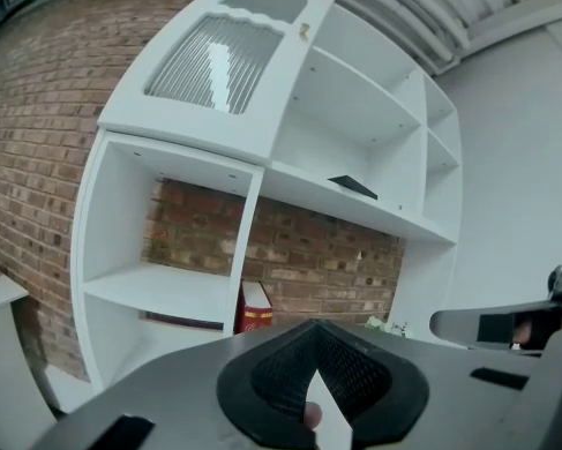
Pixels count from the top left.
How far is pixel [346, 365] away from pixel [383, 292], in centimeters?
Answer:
81.7
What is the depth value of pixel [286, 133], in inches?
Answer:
20.9
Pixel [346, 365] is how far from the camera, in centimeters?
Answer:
6.6
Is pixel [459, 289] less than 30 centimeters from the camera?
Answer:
no
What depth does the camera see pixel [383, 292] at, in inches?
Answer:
27.5
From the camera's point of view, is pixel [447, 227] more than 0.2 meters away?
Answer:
yes
